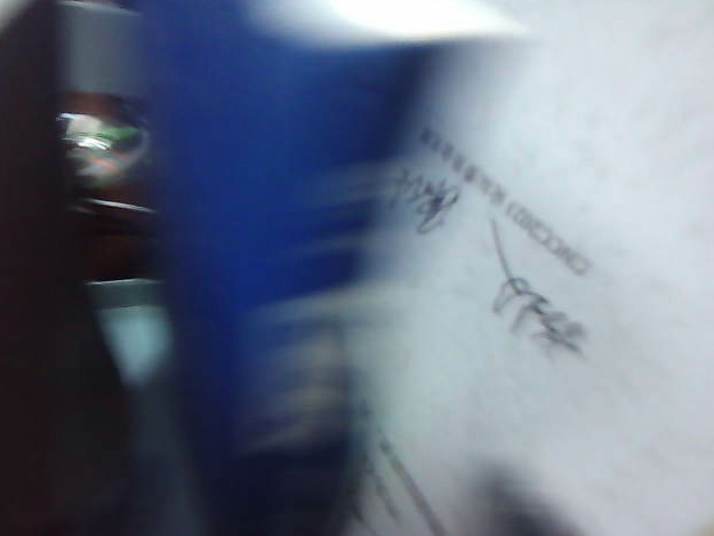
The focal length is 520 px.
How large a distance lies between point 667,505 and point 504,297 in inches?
1.47

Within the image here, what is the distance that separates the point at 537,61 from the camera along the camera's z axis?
8.3 centimetres

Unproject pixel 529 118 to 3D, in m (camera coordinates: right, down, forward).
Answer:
(0.028, -0.024, 0.084)

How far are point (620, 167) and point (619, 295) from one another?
0.018 metres

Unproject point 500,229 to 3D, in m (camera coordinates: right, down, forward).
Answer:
(0.025, -0.007, 0.088)

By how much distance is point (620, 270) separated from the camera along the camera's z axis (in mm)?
74

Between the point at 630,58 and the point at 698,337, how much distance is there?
0.129 feet

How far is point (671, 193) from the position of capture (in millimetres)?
69

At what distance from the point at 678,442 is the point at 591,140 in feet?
0.145

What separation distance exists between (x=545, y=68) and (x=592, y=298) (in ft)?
0.122

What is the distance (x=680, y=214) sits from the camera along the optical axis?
0.068 m

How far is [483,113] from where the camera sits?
0.296 ft

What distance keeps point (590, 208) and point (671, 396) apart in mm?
28

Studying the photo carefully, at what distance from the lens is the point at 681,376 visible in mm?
69

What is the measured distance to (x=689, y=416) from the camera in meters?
0.069

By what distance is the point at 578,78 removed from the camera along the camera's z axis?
78mm

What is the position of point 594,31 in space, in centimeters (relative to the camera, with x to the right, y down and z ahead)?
(3.5, -3.5, 7.6)

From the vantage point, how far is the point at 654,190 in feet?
0.231
